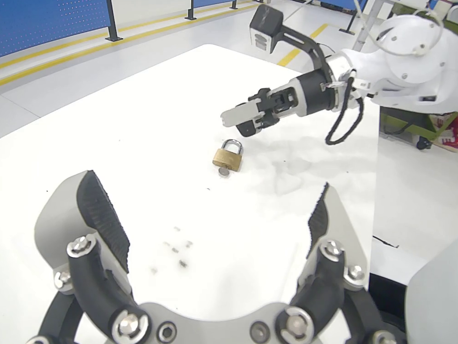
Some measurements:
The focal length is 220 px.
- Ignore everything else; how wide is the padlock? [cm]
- 4.2 cm.
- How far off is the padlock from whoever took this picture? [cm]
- 35.3 cm.
